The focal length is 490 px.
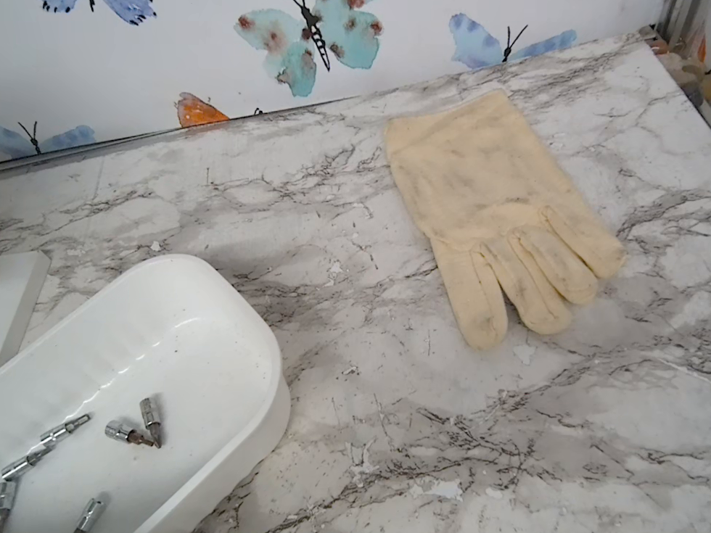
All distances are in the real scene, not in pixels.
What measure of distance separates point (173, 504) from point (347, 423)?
123mm

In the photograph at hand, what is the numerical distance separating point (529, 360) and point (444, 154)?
0.19 metres

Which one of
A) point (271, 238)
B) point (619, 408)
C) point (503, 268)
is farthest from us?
point (271, 238)

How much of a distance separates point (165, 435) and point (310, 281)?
15.8cm

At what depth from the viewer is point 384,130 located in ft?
1.59

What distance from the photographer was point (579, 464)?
0.29 meters

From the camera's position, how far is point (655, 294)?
350 mm

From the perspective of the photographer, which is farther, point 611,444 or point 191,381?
point 191,381

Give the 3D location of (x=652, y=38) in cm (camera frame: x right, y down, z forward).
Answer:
(31.5, -22.2, 53.3)

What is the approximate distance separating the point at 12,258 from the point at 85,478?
23.2 centimetres

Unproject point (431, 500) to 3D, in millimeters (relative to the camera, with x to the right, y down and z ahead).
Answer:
(48, 138, 295)

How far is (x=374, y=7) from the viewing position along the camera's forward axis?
50.7cm

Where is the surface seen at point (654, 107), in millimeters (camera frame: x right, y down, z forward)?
(274, -134, 457)

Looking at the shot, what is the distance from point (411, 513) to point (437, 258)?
0.18 meters

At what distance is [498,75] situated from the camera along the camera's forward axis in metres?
0.52

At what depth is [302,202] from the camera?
0.47m

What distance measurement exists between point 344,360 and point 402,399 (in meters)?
0.05

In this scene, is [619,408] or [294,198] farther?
[294,198]

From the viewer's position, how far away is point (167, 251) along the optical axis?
18.08 inches

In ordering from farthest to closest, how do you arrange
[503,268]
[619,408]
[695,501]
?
[503,268], [619,408], [695,501]

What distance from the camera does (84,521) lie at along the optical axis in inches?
12.46

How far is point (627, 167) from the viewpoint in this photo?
422 millimetres

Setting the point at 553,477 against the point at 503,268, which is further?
the point at 503,268
